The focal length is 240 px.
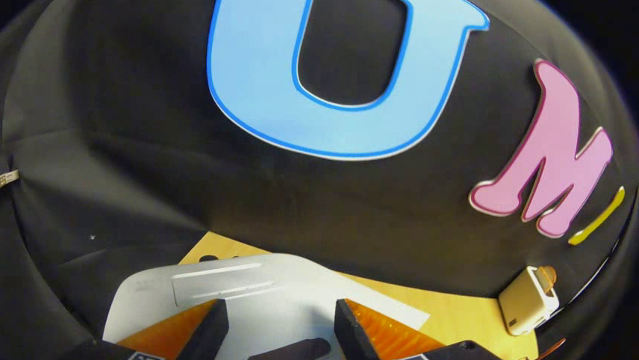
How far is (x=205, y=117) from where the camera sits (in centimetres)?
29.0

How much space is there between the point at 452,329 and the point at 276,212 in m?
0.551

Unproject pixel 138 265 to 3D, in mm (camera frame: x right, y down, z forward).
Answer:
(-486, 255, 473)

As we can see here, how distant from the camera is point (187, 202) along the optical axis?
1.375 ft

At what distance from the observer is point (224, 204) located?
0.405 m

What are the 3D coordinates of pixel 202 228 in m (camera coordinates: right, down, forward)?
(-0.288, 0.132, 0.531)

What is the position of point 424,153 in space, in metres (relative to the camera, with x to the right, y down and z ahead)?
(0.138, -0.042, 0.292)

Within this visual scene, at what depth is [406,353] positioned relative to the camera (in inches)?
2.95

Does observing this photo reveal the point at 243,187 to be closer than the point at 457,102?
No

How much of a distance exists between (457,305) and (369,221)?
0.467 metres

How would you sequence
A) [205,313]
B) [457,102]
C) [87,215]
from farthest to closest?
[87,215], [457,102], [205,313]

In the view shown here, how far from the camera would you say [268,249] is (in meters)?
0.524

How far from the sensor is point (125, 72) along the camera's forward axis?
9.52 inches

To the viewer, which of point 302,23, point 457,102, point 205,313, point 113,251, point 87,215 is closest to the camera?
point 205,313

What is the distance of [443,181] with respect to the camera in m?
0.313

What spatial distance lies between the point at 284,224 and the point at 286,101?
0.830 feet

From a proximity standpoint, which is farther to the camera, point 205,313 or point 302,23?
point 302,23

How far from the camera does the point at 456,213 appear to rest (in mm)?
345

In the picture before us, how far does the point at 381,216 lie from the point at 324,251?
16.4cm

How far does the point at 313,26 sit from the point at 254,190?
0.281 metres

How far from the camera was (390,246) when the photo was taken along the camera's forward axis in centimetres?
42.3

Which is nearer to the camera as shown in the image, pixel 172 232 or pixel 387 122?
pixel 387 122

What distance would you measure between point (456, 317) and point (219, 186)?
2.244 feet
